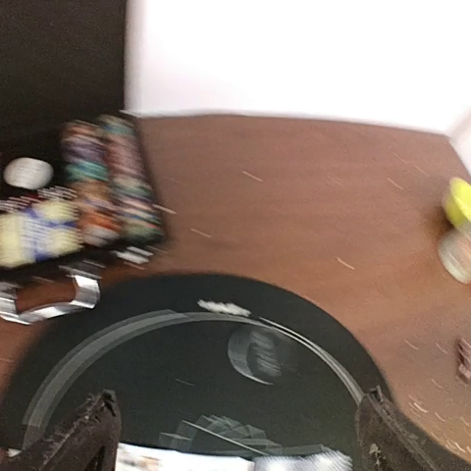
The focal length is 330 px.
**Teleop check: in the wrist view, should I jog up or down to line up with the black case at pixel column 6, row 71, and how far?**
Looks like 15.2 centimetres up.

**How far forward until the jaws are level with the black case?**
The black case: 27.8 centimetres.

**left or right of the jaws: the black case**
Left, judging by the image.

